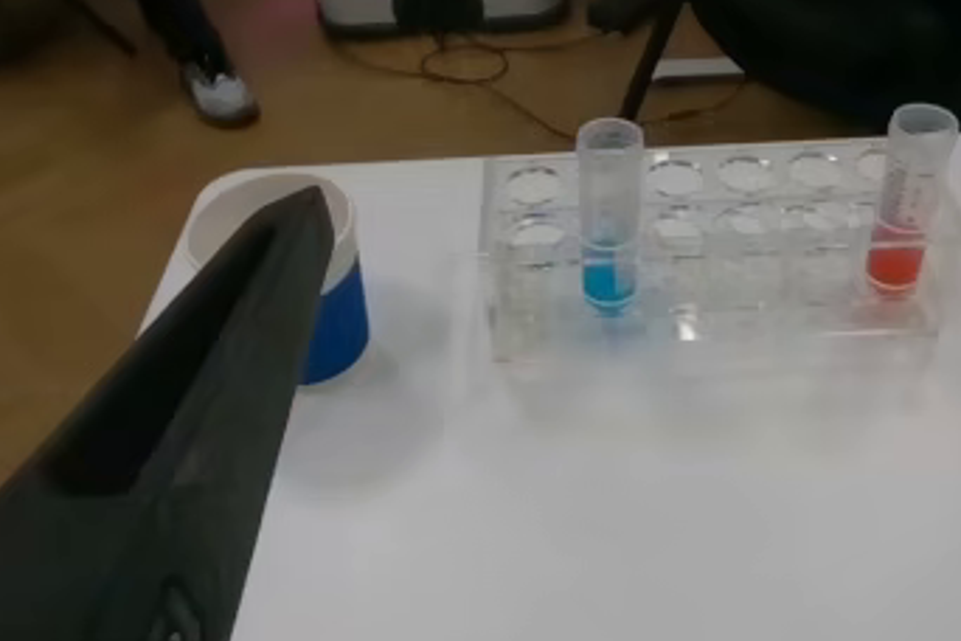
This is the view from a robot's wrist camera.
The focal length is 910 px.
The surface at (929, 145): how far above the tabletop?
Its height is 114 millimeters.
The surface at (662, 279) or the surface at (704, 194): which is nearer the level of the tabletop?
The surface at (662, 279) is lower.
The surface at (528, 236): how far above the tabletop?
It's 42 millimeters up.
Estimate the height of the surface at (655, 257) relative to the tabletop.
It's 33 millimeters up.
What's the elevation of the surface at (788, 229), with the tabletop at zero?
Its height is 41 millimeters.
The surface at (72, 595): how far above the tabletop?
It's 298 millimeters up.
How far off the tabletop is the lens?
It's 368 millimeters up.
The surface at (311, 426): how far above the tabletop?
Its height is 0 millimeters.
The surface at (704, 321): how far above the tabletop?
Its height is 0 millimeters.
